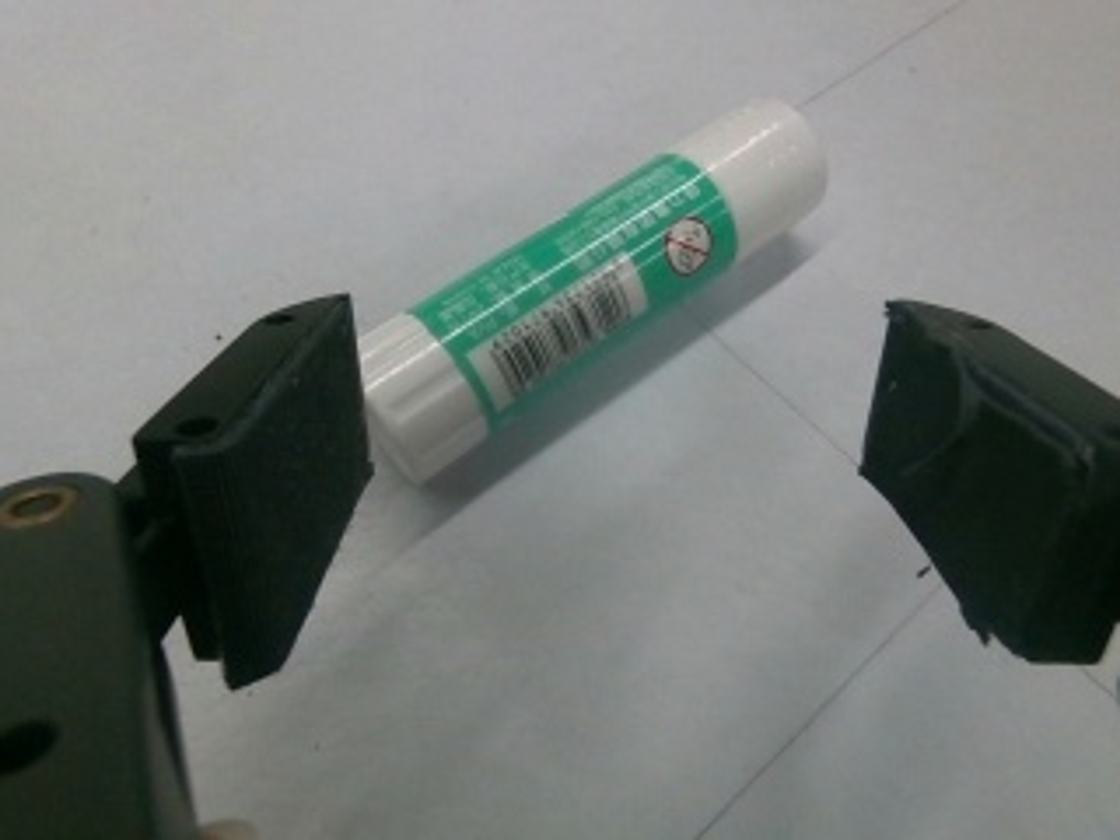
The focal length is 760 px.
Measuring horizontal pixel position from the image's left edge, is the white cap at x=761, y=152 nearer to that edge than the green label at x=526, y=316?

No.

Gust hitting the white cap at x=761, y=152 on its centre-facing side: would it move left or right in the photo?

Right.

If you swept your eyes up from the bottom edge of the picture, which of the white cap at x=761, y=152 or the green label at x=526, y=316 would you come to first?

The green label.

